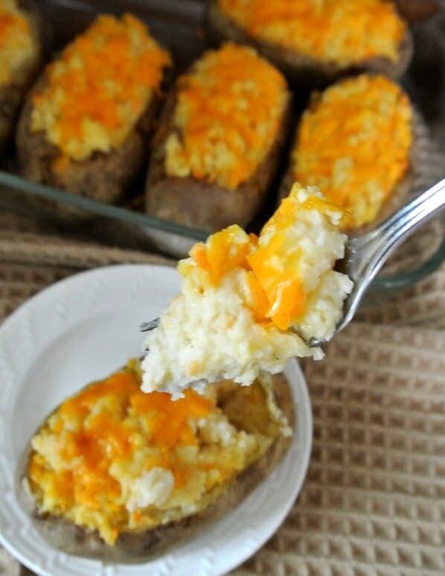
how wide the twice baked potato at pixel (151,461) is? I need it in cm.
6.7 centimeters
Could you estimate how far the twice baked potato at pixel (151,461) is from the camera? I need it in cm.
40.4 centimeters
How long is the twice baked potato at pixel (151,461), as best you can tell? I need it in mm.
105 millimeters
